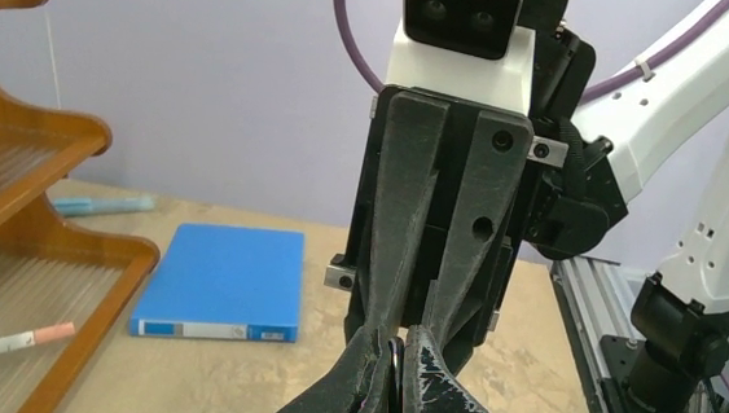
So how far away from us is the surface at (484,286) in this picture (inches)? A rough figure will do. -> The depth is 9 inches.
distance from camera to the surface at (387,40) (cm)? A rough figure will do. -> Roughly 71 centimeters.
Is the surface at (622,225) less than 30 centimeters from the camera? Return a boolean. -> false
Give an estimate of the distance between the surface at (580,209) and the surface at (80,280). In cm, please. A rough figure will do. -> Approximately 54 centimeters.
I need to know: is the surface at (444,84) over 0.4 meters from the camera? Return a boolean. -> false
